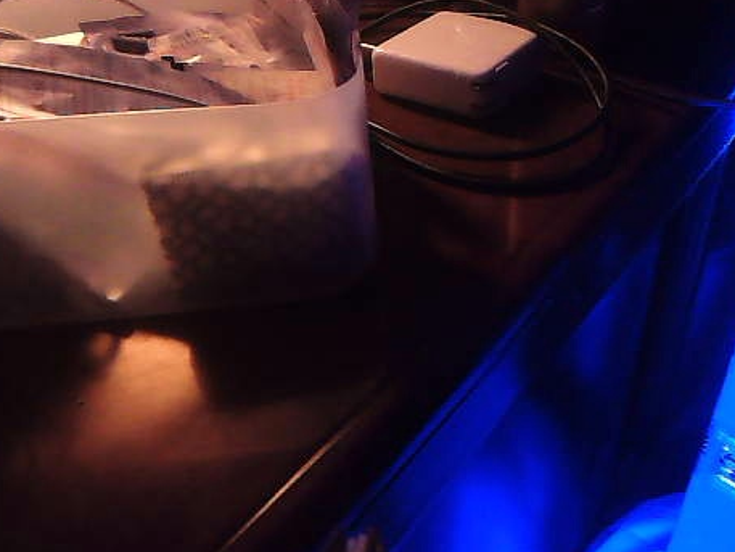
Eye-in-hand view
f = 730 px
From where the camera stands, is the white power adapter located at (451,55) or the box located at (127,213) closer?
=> Closer: the box
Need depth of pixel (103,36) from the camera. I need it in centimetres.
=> Estimated at 33.0 cm.
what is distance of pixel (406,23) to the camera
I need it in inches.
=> 20.5 in from the camera.
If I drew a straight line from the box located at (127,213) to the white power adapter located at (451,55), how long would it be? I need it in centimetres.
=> Around 22.0 cm.
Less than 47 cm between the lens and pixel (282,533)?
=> Yes.
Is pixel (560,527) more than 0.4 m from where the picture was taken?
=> Yes.
